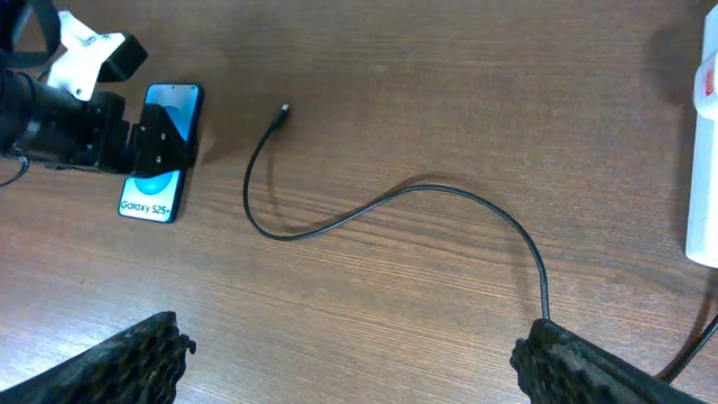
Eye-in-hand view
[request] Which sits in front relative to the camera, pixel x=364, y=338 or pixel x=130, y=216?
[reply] pixel x=364, y=338
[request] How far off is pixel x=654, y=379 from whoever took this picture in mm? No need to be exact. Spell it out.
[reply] sixty-three millimetres
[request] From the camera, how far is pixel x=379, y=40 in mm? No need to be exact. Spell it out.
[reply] three hundred seventy-one millimetres
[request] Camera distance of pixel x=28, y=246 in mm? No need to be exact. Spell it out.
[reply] four hundred thirty-nine millimetres
